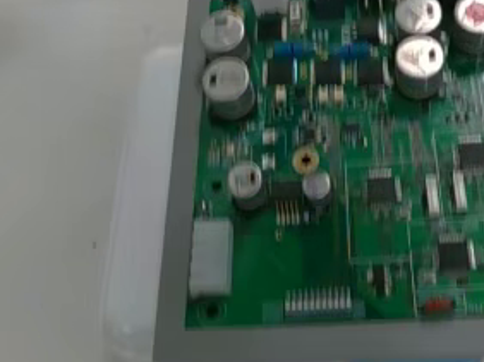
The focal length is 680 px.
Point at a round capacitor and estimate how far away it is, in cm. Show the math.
Pixel: (419, 67)
Edges: (419, 36), (419, 98)
Span in pixels = 98 - 36 = 62 px
Physical span: about 2.3 cm
Depth = focal length * physical span / span in pixels = 680 * 2.3 / 62 = 25.2 cm
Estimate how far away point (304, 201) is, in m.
0.24
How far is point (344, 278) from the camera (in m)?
0.22
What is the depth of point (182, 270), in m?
0.23
